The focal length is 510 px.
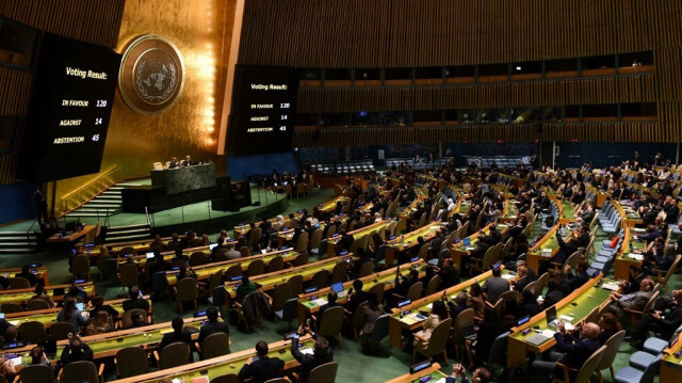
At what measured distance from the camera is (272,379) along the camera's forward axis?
5898 millimetres

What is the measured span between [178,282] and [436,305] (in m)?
5.17

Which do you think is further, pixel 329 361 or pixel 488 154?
pixel 488 154

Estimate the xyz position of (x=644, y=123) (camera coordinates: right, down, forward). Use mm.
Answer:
(15791, -3552, 26797)

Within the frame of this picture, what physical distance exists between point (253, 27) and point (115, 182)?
12081 mm

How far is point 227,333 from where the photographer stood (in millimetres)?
7504

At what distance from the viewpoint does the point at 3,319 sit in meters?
7.76

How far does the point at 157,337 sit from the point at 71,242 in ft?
30.7

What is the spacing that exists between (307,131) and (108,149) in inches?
501

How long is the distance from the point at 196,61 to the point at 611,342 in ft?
70.9

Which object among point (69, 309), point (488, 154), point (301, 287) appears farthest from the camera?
point (488, 154)

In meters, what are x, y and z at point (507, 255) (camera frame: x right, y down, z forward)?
(4.16, 1.59, 12.82)

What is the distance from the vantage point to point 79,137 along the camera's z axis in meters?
15.6

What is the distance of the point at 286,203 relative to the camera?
2384cm

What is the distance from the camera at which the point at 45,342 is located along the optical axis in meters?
7.23

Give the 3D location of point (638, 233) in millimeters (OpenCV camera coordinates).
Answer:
(7241, 1010, 12508)

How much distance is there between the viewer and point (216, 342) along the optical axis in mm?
7219

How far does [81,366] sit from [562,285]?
24.3 feet

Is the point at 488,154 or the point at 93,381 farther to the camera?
the point at 488,154

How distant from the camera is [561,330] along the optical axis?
6.83 metres

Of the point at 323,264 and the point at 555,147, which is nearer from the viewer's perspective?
the point at 323,264

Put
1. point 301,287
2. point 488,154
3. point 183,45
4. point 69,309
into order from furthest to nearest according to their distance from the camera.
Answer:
point 488,154
point 183,45
point 301,287
point 69,309

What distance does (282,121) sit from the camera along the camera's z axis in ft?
77.9
